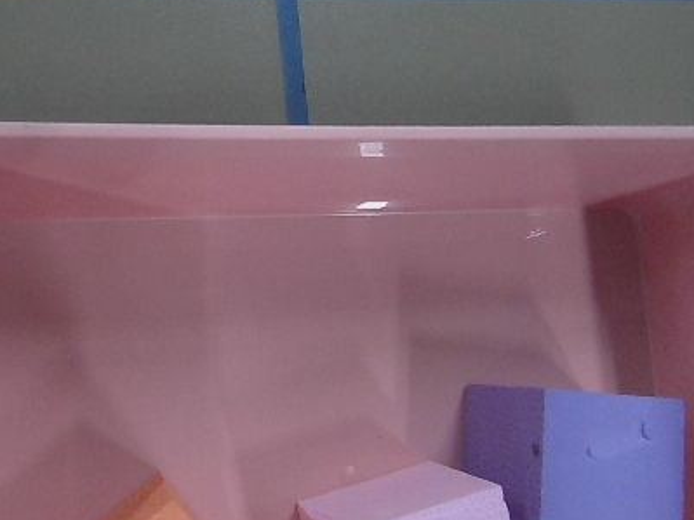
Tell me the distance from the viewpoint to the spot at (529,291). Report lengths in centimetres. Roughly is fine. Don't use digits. thirty-eight centimetres
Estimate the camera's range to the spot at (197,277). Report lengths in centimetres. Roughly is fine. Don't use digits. thirty-three centimetres
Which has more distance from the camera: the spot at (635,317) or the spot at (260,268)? the spot at (635,317)
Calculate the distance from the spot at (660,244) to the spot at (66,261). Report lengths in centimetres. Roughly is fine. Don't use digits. twenty-seven centimetres
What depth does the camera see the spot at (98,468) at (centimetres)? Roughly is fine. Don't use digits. thirty-one centimetres
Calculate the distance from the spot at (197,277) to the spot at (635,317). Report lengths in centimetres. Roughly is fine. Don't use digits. twenty-one centimetres
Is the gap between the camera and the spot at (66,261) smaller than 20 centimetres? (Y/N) N
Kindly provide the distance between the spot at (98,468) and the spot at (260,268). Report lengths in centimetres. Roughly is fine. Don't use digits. ten centimetres
